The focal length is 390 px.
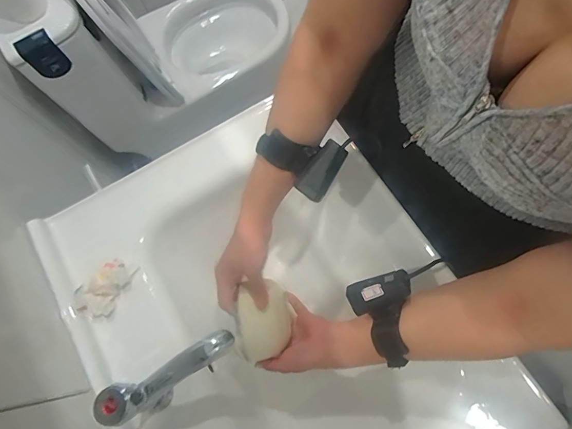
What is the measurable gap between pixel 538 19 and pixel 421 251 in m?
0.36

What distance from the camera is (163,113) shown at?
1134 mm

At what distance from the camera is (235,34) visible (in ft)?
4.45

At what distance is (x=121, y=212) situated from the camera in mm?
595

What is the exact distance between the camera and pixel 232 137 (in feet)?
2.06

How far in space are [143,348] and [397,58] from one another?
0.48 m

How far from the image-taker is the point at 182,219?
61.4 centimetres

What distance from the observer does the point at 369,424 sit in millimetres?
524

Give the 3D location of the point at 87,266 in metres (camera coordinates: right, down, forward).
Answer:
(-0.269, 0.071, 0.565)

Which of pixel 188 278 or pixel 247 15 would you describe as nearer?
pixel 188 278

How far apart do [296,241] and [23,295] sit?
39.6 centimetres

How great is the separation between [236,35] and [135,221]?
3.234ft

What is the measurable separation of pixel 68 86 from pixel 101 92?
78mm

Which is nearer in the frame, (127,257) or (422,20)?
(422,20)

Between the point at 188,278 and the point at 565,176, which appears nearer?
the point at 565,176

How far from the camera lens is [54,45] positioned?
2.714ft

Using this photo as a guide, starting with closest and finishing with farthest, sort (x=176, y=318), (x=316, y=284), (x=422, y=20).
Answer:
1. (x=422, y=20)
2. (x=176, y=318)
3. (x=316, y=284)

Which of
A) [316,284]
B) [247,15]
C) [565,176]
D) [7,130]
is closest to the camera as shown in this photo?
[565,176]

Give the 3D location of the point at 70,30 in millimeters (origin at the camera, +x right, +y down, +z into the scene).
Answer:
(-427, -367, 826)

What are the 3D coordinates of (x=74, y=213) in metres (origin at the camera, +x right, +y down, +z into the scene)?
(-0.304, -0.001, 0.600)

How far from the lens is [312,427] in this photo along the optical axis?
546mm

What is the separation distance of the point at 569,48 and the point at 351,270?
0.42 meters

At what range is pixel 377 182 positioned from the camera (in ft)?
1.88
